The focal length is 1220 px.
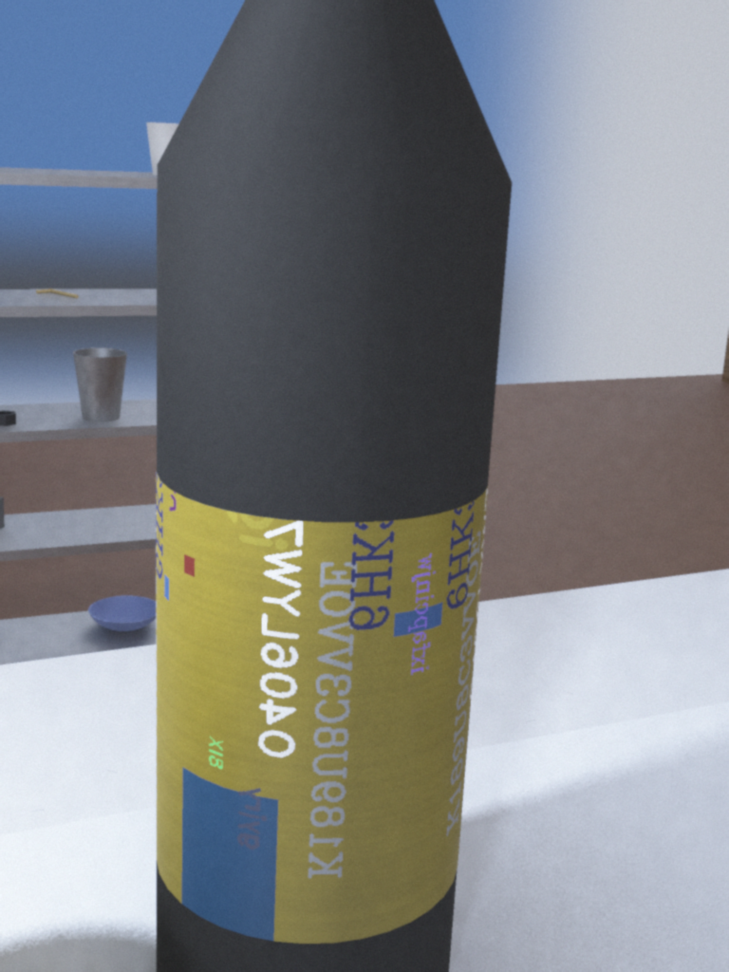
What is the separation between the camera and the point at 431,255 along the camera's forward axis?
0.899ft

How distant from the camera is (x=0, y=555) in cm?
191.8

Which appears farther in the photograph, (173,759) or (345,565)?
(173,759)

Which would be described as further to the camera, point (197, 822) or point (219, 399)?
point (197, 822)

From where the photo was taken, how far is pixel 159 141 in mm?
1915

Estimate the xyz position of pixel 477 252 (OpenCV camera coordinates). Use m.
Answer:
(0.026, -0.054, 0.284)

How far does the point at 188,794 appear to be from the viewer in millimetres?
319

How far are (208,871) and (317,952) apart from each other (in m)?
0.035

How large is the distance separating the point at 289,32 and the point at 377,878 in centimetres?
20.8

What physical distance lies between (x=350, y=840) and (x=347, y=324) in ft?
0.432

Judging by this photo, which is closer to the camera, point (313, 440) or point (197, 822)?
point (313, 440)

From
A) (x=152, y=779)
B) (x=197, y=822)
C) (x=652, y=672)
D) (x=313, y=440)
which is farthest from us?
(x=652, y=672)

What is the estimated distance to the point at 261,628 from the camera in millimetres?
294

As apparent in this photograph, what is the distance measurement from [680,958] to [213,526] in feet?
0.695

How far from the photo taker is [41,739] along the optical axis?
19.50 inches

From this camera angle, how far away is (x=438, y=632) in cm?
30.6

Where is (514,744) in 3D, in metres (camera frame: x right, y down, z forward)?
(0.063, 0.108, 0.510)

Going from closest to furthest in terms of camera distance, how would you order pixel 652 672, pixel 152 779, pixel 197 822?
pixel 197 822
pixel 152 779
pixel 652 672

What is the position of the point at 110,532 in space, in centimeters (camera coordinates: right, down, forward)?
(-42.1, 7.8, 202.7)

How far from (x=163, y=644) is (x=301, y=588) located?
0.169 feet

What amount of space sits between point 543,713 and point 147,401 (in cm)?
166.2

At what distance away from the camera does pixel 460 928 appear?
0.390 metres

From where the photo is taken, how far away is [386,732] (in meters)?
0.305
